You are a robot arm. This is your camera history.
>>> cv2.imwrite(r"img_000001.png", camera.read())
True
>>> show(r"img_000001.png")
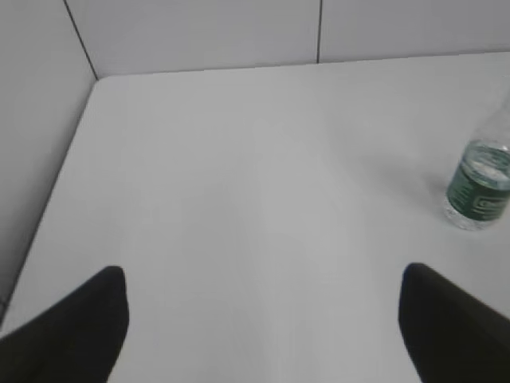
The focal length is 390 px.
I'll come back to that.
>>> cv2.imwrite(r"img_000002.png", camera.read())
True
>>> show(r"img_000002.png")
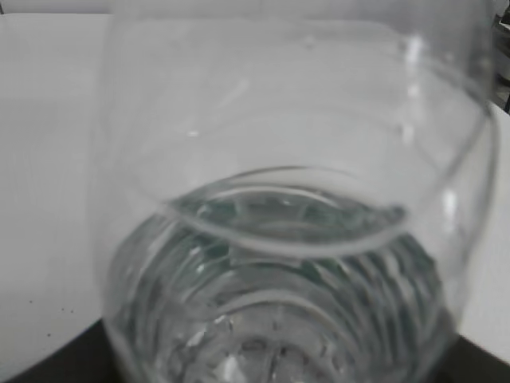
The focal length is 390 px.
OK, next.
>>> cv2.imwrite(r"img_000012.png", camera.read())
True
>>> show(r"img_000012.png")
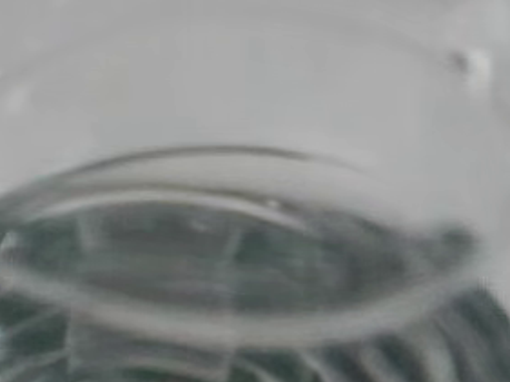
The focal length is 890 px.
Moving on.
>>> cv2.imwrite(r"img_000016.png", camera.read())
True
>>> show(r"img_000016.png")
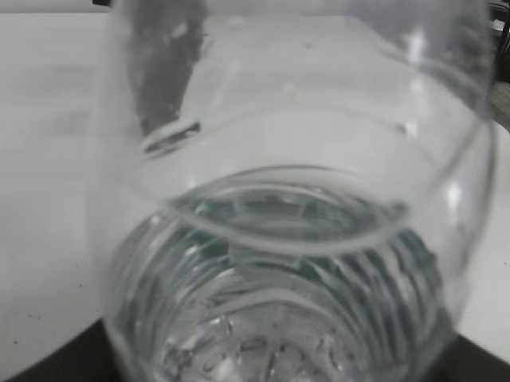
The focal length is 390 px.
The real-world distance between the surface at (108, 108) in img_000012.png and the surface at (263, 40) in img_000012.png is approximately 3.1 inches.
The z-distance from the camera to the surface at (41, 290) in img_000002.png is 7.1 inches.
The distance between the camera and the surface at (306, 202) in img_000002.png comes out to 9.3 inches.
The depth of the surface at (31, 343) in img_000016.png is 6.2 inches.
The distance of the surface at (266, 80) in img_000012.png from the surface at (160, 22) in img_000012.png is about 2.1 inches.
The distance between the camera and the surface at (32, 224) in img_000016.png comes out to 8.4 inches.
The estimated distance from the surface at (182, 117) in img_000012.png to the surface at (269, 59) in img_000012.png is 2.2 inches.
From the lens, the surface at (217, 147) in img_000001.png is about 22.4 inches away.
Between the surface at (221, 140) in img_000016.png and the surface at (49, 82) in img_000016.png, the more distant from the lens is the surface at (49, 82) in img_000016.png.
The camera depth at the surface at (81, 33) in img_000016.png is 19.2 inches.
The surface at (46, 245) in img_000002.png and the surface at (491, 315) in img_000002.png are 8.5 inches apart.
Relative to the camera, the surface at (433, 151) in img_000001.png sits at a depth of 21.3 inches.
